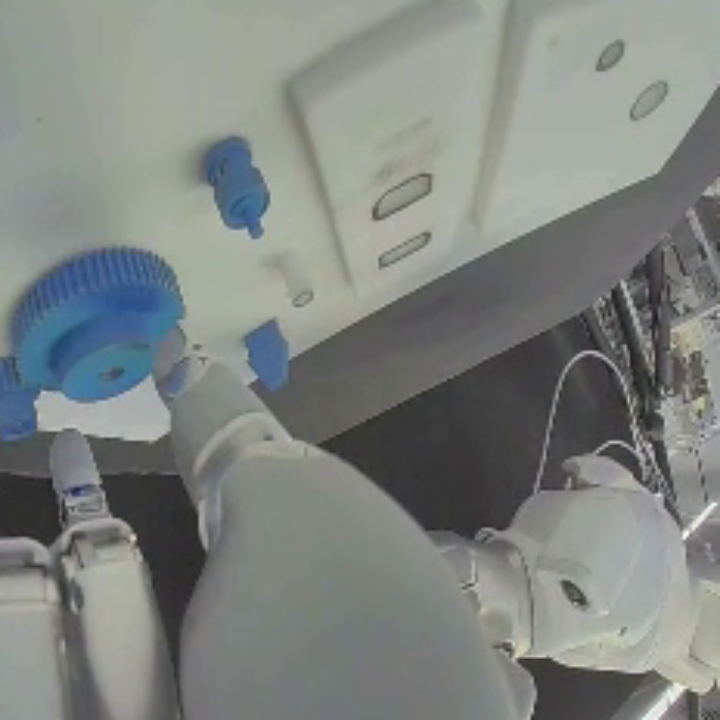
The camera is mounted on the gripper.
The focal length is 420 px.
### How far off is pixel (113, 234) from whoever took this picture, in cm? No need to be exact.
Pixel (113, 234) sits about 11 cm away.

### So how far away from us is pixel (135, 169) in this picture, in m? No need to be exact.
0.10 m from the camera.

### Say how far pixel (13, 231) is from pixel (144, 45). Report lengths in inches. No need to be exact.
Estimated: 2 in.

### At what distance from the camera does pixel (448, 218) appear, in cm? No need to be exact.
Roughly 19 cm from the viewpoint.

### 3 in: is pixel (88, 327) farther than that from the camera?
yes

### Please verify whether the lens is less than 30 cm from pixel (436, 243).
yes

